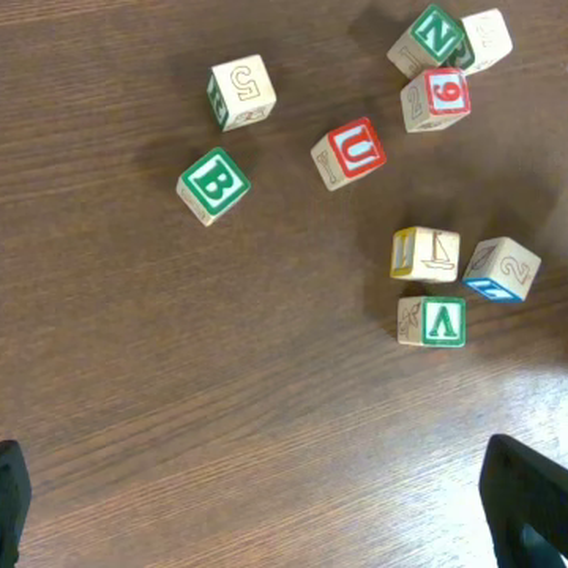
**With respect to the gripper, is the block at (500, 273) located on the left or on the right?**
Right for the block at (500, 273).

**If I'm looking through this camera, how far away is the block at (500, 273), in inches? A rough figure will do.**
I'd estimate 13 inches.

